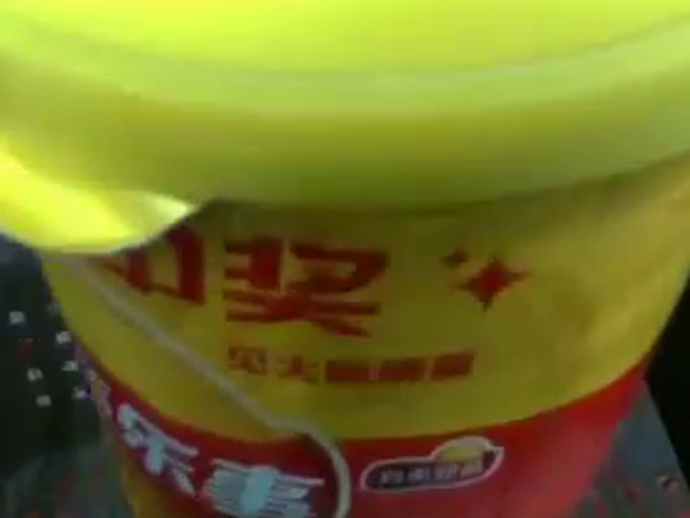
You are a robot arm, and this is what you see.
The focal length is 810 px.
(1) Is it point (3, 492) or point (288, 502) that's farther from the camera? Use a full sentence.
Solution: Of point (3, 492) and point (288, 502), the more distant from the viewpoint is point (3, 492).
(2) is point (322, 482) further away than 4.2 cm from cam
(yes/no)
Solution: yes
(3) Guess how far point (259, 389) is from the lens. In centimeters, please. Use a full sentence.
Solution: The depth of point (259, 389) is 6.8 cm.
(4) From point (153, 342), how far is point (322, 482)? In centimeters, please. Use a full sentence.
Solution: A string stretched from point (153, 342) to point (322, 482) would measure 2.2 cm.
(5) So how far away from us is point (153, 342) in this picture? In centimeters, please. Use a full sentence.
Solution: Relative to the camera, point (153, 342) sits at a depth of 6.8 cm.
(6) Tell me the distance between the camera and point (610, 239). In centimeters, please. Use a full sentence.
Solution: Looking through the camera, point (610, 239) is about 6.0 cm away.
(7) Tell me if point (60, 229) is beyond 11 cm from the camera. (yes/no)
Solution: no
